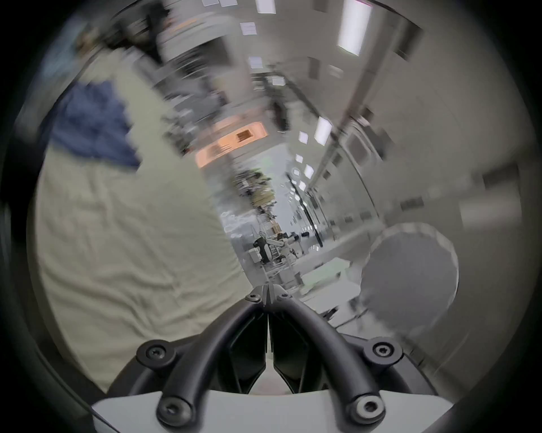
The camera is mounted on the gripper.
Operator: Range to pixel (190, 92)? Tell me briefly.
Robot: It's 116.7 cm away.
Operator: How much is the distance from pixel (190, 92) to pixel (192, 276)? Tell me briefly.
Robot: About 169.4 cm, straight-line.
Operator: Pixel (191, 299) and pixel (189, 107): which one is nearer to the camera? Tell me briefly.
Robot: That would be pixel (191, 299).
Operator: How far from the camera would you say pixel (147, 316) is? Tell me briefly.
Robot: Approximately 26.8 cm.
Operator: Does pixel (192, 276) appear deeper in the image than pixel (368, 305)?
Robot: No.
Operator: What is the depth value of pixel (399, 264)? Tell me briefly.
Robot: 92.6 cm, roughly.
